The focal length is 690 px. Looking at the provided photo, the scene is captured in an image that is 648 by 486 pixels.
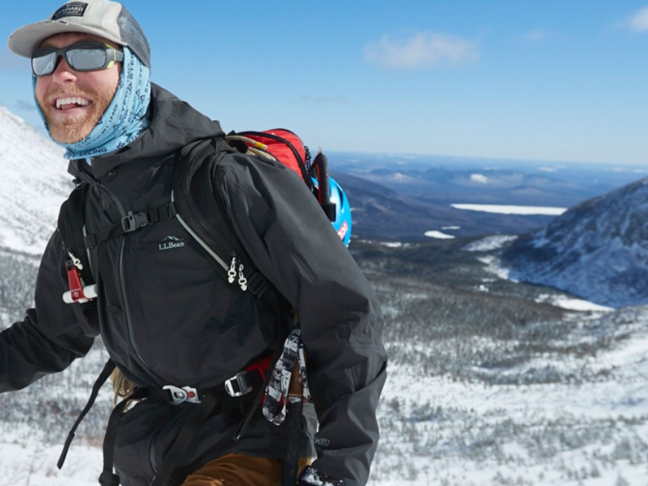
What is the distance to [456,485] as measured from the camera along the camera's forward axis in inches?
382

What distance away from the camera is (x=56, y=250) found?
289cm

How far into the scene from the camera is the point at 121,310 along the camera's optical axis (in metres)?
2.60

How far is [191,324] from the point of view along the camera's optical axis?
7.96 feet

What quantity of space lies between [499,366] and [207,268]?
24669mm

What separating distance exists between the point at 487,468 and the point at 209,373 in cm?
906

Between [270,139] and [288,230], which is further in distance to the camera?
[270,139]

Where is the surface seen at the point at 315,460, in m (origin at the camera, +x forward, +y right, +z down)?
(2.24, -0.03, 0.70)

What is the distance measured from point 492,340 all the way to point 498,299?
20621 mm

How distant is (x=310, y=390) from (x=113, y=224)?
95 centimetres

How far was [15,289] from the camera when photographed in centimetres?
2833

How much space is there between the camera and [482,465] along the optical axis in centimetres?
1090

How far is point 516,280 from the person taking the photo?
76.8 metres

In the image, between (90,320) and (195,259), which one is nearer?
(195,259)

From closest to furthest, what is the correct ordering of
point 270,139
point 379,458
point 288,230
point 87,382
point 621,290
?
point 288,230 → point 270,139 → point 379,458 → point 87,382 → point 621,290

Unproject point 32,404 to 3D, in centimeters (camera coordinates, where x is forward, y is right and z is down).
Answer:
(1464, -654, 362)

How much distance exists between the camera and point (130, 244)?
2.46m

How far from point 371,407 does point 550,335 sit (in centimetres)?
3271

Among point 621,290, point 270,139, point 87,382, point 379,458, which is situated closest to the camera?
point 270,139

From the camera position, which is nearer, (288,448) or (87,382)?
(288,448)

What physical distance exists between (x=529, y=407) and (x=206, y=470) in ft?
54.9

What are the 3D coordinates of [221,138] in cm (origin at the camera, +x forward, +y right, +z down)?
(250, -38, -39)

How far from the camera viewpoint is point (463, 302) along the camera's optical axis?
46549mm
